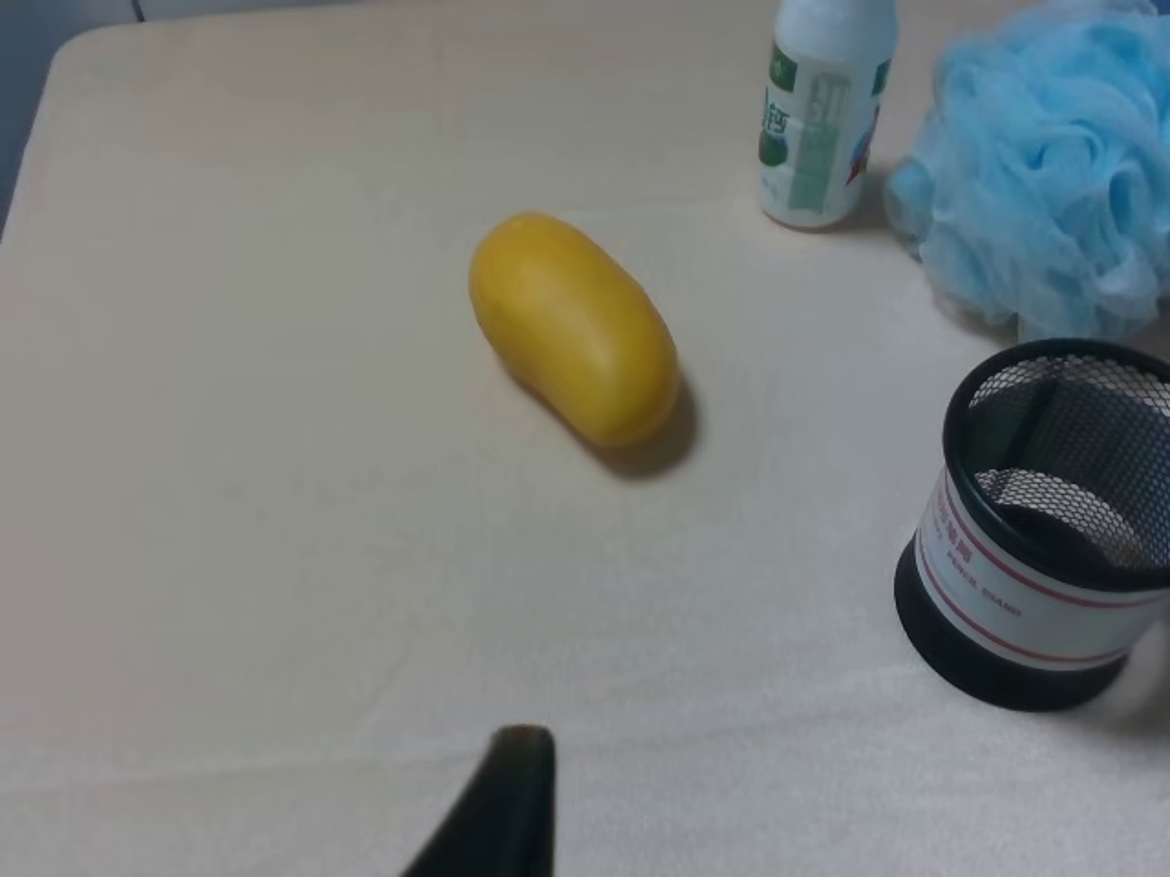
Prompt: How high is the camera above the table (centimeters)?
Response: 36 cm

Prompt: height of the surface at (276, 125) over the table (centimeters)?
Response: 0 cm

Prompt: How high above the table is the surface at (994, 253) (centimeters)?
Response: 5 cm

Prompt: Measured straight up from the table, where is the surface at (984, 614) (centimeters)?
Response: 5 cm

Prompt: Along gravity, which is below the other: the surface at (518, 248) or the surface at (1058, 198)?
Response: the surface at (518, 248)

